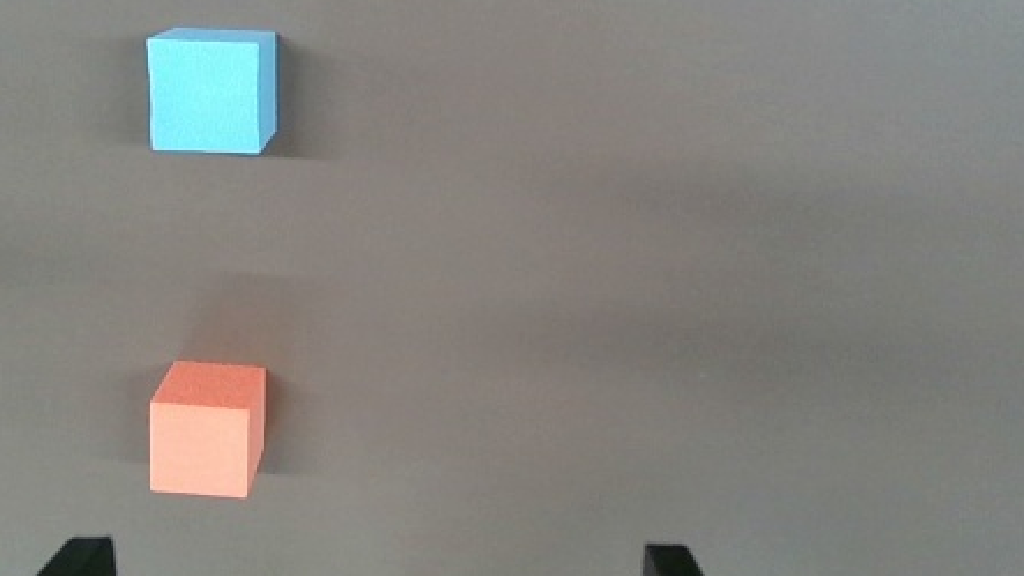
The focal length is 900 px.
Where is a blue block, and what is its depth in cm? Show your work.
Position in the image: (213, 77)
Endpoints: (212, 31), (212, 151)
Size in the image = 151 - 31 = 120 px
Actual size ≈ 6.3 cm
Depth = focal length · actual size / size in the image = 900 · 6.3 / 120 = 47.2 cm
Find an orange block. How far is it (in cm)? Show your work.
Position in the image: (206, 408)
Endpoints: (202, 492), (210, 363)
Size in the image = √((210 - 202)² + (492 - 363)²) = 129 px
Actual size ≈ 8.2 cm
Depth = focal length · actual size / size in the image = 900 · 8.2 / 129 = 57.2 cm
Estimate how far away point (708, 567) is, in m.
0.654
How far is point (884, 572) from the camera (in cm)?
66.0
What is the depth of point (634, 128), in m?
0.549
